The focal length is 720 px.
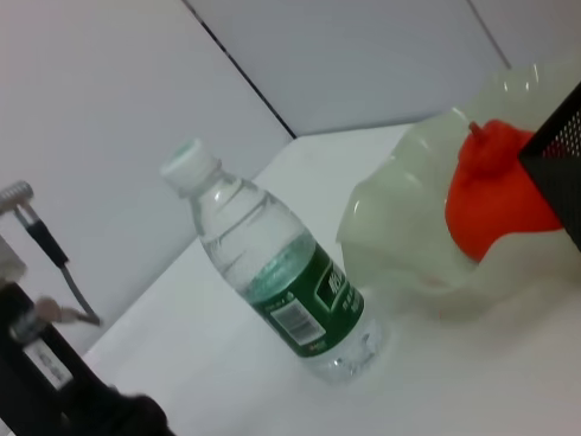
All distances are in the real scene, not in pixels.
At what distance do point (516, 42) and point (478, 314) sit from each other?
23.5 cm

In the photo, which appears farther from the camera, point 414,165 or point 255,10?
point 255,10

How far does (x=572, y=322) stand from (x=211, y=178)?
0.700 ft

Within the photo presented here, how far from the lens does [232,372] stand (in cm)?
57.6

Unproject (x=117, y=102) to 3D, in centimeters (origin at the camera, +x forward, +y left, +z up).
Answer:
(84.6, 20.2, 13.5)

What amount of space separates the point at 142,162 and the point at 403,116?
1.060 ft

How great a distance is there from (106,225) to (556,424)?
2.050 feet

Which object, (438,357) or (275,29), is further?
(275,29)

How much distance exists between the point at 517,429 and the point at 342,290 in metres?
0.140

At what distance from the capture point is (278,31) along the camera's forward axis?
2.564 ft

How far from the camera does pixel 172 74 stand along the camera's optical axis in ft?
2.863

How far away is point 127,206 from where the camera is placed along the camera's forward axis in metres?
0.861

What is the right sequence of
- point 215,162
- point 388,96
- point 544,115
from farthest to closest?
point 388,96, point 544,115, point 215,162

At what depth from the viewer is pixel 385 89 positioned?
2.368 feet

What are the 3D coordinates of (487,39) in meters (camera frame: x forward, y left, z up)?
(0.571, -0.156, 0.142)

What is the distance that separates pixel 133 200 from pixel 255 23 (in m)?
0.255

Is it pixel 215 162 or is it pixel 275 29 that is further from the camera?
pixel 275 29

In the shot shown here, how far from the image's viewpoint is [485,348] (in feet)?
1.329

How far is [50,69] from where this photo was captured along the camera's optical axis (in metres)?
0.807

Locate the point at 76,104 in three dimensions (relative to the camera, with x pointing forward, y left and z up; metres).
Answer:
(0.824, 0.243, 0.129)

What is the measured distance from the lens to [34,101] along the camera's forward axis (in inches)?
31.59

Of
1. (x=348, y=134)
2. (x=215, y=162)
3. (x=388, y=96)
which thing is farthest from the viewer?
(x=348, y=134)

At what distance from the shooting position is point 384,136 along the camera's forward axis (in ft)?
2.439
